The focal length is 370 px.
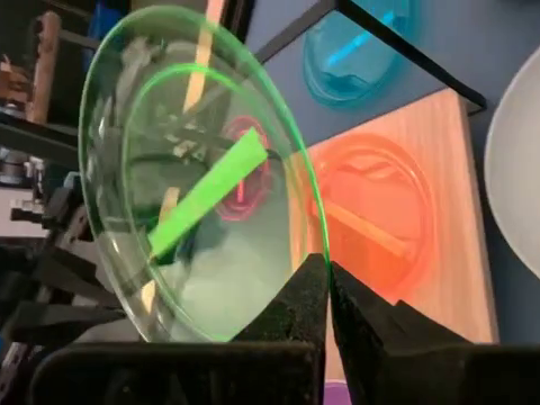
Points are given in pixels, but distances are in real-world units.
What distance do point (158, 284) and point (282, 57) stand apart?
0.399m

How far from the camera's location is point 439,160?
26.2 cm

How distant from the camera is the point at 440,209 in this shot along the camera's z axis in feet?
0.846

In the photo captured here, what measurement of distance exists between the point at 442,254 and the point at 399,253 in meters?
0.034

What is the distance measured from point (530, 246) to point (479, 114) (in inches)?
4.42

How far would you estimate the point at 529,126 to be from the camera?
241mm

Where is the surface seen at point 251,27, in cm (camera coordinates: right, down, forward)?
(-2.9, -27.2, 56.9)

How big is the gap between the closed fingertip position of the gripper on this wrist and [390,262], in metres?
0.197

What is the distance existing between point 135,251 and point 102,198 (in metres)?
0.037

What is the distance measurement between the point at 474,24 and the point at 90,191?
12.41 inches

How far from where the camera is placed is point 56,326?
28.5cm

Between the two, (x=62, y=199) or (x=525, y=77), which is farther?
(x=62, y=199)

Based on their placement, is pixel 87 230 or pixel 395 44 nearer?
pixel 395 44

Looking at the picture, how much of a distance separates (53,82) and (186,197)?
2898mm

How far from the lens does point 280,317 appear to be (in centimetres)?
6.7

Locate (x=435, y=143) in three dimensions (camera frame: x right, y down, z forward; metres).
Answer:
(0.124, -0.044, 0.266)

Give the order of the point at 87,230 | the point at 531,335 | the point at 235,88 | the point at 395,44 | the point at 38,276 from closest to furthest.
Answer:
the point at 235,88, the point at 395,44, the point at 531,335, the point at 38,276, the point at 87,230

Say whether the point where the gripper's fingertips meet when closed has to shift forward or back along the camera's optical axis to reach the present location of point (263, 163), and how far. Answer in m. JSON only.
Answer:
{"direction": "forward", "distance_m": 0.036}

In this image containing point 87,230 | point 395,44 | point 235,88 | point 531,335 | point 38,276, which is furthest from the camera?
point 87,230

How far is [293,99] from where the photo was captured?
47.1cm

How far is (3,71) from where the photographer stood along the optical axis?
8.733 ft

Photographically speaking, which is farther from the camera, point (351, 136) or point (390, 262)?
point (351, 136)

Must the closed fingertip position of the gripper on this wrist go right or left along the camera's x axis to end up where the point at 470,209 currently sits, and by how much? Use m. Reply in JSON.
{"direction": "right", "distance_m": 0.122}

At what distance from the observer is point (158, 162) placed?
18.2 cm

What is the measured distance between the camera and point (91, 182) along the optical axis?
206 mm

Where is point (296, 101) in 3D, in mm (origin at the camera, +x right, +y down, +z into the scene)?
(34, -129, 467)

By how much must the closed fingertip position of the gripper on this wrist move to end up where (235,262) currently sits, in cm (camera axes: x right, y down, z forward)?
(-3.0, 0.7, 5.3)
